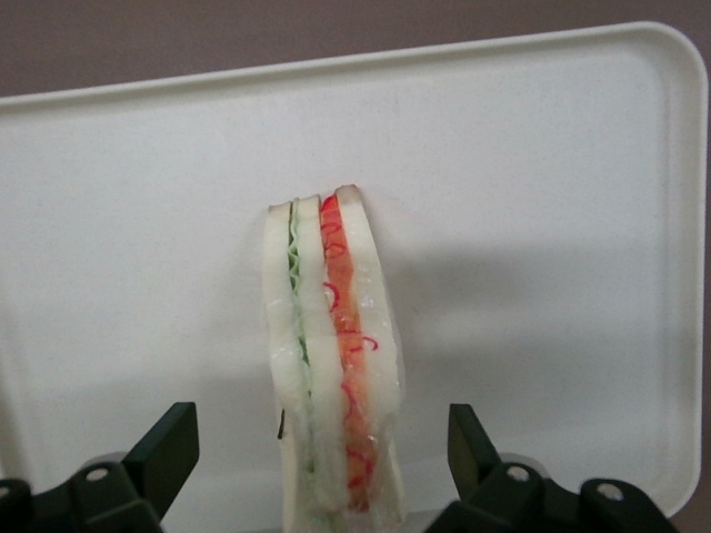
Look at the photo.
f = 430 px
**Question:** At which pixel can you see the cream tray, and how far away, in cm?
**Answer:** [533, 167], 21.8 cm

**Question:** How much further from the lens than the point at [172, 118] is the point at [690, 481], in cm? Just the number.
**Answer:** 3.9

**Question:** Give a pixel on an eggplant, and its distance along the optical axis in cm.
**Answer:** no eggplant in this image

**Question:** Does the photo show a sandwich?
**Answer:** yes

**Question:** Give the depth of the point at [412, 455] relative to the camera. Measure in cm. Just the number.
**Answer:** 24.3

